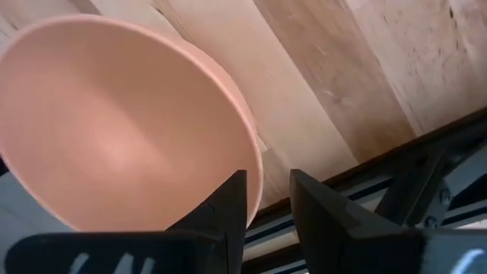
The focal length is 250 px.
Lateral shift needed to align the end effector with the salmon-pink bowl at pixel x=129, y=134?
Roughly 101 mm to the left for the salmon-pink bowl at pixel x=129, y=134.
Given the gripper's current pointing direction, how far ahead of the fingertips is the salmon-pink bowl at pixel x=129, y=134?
Looks like 81 mm.
